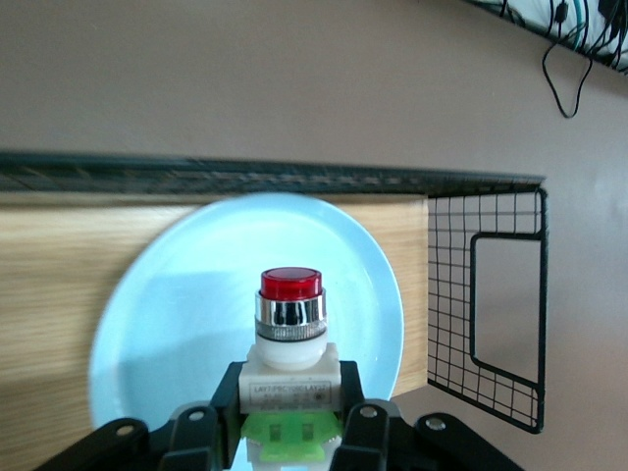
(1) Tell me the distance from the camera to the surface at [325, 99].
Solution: roughly 42.3cm
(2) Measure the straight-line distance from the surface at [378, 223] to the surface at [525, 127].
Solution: roughly 47.6cm
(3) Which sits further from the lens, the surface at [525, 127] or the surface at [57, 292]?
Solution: the surface at [525, 127]
